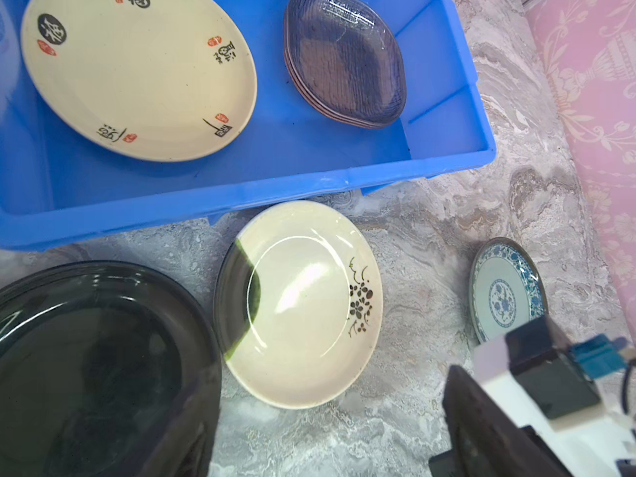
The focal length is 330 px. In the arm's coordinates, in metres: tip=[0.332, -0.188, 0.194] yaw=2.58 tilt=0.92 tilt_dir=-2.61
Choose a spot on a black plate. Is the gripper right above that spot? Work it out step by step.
Black plate: at (62, 394)
Where the gripper would land: (210, 341)
Offset right in the image ≈ -0.078 m
Offset up in the image ≈ -0.024 m
Image right, in the arm's axes = (cos(yaw), sin(yaw)) = (cos(2.58), sin(2.58)) = (-0.846, 0.533)
Image up, in the arm's axes = (-sin(yaw), cos(yaw)) = (-0.533, -0.846)
Move = offset right × image right + offset up × image up = -0.078 × (-0.846, 0.533) + (-0.024) × (-0.533, -0.846) = (0.079, -0.021) m
New position = tip + move = (0.332, -0.188) + (0.079, -0.021) = (0.411, -0.209) m
Distance to move = √(0.079² + (-0.021)²) = 0.082 m
Lined up (within 0.02 m)? 0.082 ≥ 0.02, so no
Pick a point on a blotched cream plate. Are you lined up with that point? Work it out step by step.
Blotched cream plate: at (137, 55)
Where the gripper would land: (210, 341)
Offset right in the image ≈ -0.074 m
Offset up in the image ≈ 0.191 m
Image right, in the arm's axes = (cos(yaw), sin(yaw)) = (cos(2.58), sin(2.58)) = (-0.846, 0.533)
Image up, in the arm's axes = (-sin(yaw), cos(yaw)) = (-0.533, -0.846)
Move = offset right × image right + offset up × image up = -0.074 × (-0.846, 0.533) + 0.191 × (-0.533, -0.846) = (-0.039, -0.201) m
New position = tip + move = (0.332, -0.188) + (-0.039, -0.201) = (0.293, -0.389) m
Distance to move = √((-0.039)² + (-0.201)²) = 0.205 m
Lined up (within 0.02 m)? 0.205 ≥ 0.02, so no
